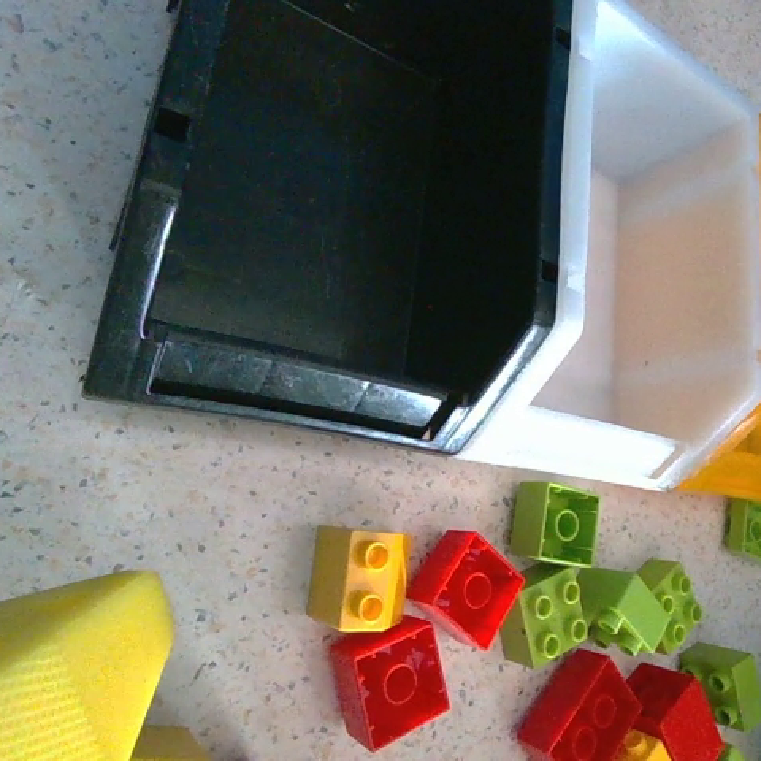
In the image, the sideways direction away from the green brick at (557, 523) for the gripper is left.
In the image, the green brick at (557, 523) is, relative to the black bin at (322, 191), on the right.
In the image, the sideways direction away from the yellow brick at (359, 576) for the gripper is right.
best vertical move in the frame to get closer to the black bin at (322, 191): up
